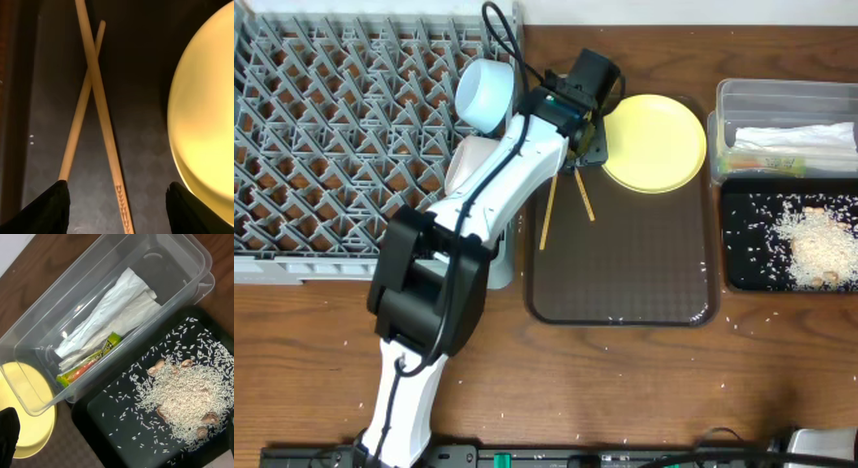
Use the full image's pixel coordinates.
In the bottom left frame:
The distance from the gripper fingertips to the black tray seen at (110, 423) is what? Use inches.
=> roughly 11 in
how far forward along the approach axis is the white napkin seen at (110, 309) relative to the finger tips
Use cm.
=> About 28 cm along the axis.
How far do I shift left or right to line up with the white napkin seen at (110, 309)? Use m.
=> Something like 0.02 m to the left.
